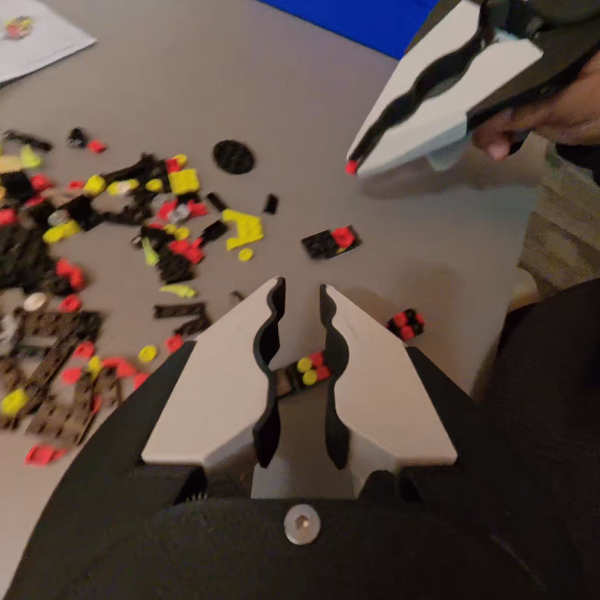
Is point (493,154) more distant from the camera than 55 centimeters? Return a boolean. false
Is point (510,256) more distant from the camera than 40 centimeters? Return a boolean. false
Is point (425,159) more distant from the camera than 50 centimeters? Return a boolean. false
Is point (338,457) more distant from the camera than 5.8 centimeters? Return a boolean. true
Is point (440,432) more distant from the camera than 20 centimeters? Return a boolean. false
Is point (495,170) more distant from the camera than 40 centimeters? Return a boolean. false
